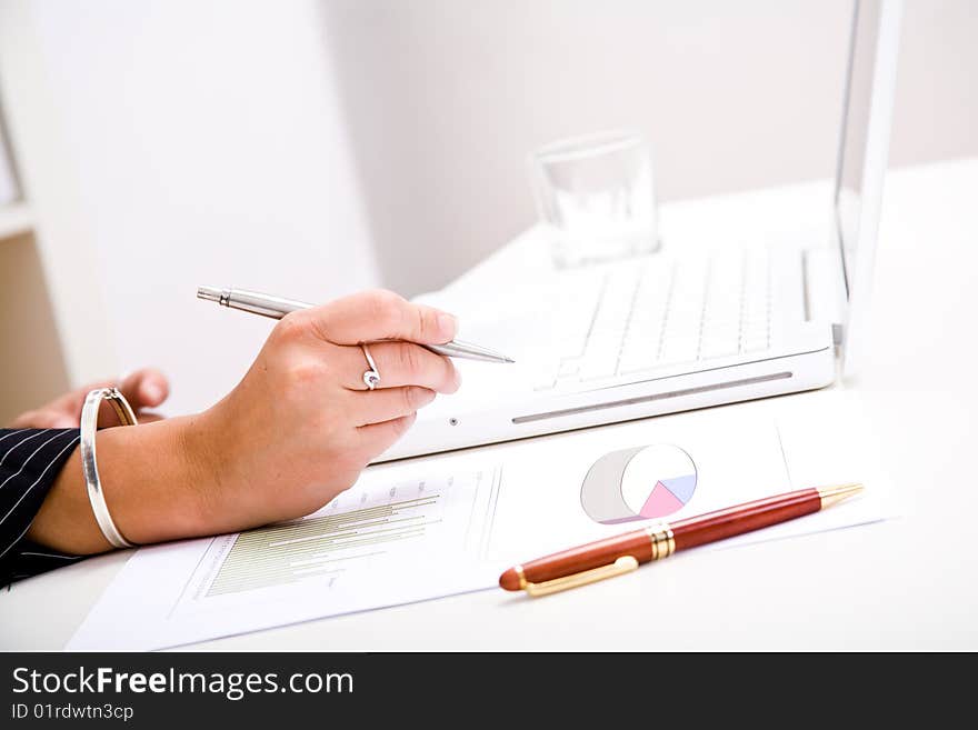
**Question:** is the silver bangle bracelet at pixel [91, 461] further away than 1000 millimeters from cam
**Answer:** no

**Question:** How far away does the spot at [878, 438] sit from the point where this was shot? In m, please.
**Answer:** It's roughly 0.578 meters from the lens.

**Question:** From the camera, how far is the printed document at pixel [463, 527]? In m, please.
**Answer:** Estimated at 0.563 meters.

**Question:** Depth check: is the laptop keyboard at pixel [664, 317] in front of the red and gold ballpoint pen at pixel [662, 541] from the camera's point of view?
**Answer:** no

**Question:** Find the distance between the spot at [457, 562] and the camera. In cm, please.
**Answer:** 53.5 centimeters from the camera.

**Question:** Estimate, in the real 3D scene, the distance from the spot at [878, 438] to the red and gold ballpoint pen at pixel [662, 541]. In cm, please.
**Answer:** Straight line: 11.5 centimeters.

